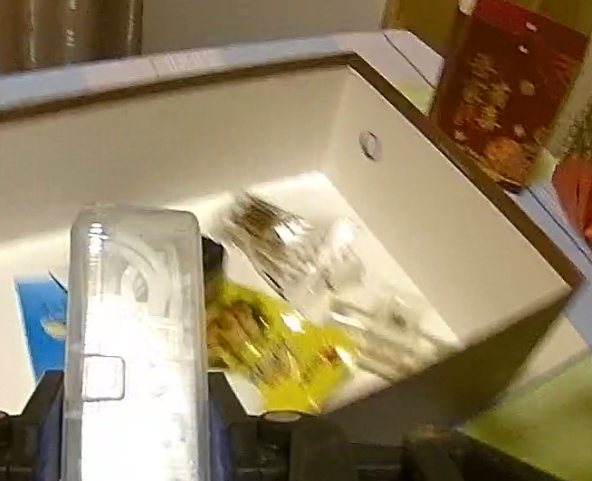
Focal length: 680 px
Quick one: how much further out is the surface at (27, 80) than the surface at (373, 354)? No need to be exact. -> Around 6 inches.
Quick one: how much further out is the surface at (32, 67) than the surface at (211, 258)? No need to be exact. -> Around 42 inches.
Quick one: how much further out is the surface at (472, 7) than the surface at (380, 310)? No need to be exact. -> Around 4 inches.
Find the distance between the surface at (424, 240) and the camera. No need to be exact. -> Around 19 inches.
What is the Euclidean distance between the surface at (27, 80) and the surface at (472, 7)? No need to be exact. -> Around 16 inches.
